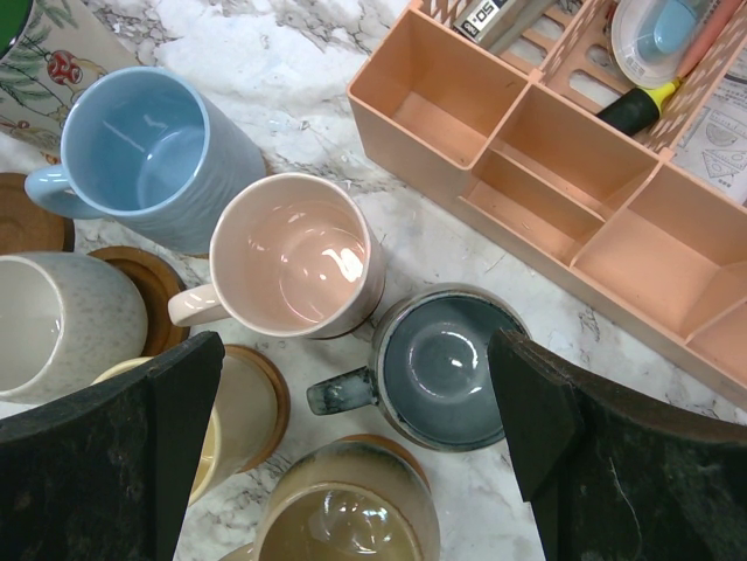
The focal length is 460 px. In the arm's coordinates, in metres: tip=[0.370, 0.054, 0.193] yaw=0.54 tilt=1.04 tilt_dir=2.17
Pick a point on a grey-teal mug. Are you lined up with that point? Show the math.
Grey-teal mug: pixel (426, 373)
Going straight down, the gripper lands at: (375, 344)
Offset right in the picture ~ 0.027 m
Offset up in the picture ~ -0.016 m
Picture right, in the arm's axes = (cos(yaw), sin(yaw)) = (cos(0.54), sin(0.54)) = (0.858, 0.514)
Picture up, in the arm's axes = (-sin(yaw), cos(yaw)) = (-0.514, 0.858)
Move = offset right * picture right + offset up * picture up = 0.027 * (0.858, 0.514) + (-0.016) * (-0.514, 0.858) = (0.031, 0.000) m
Target = tip + move = (0.370, 0.054) + (0.031, 0.000) = (0.401, 0.054) m
Length of the move = sqrt(0.031**2 + 0.000**2) = 0.031 m
Lined up (within 0.02 m)? 0.031 >= 0.02, so no
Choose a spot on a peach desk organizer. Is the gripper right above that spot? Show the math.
Peach desk organizer: pixel (605, 195)
Going straight down, the gripper lands at: (375, 344)
Offset right in the picture ~ 0.147 m
Offset up in the picture ~ 0.096 m
Picture right, in the arm's axes = (cos(yaw), sin(yaw)) = (cos(0.54), sin(0.54)) = (0.858, 0.514)
Picture up, in the arm's axes = (-sin(yaw), cos(yaw)) = (-0.514, 0.858)
Move = offset right * picture right + offset up * picture up = 0.147 * (0.858, 0.514) + 0.096 * (-0.514, 0.858) = (0.077, 0.158) m
Target = tip + move = (0.370, 0.054) + (0.077, 0.158) = (0.447, 0.212) m
Length of the move = sqrt(0.077**2 + 0.158**2) = 0.176 m
Lined up (within 0.02 m)? 0.176 >= 0.02, so no
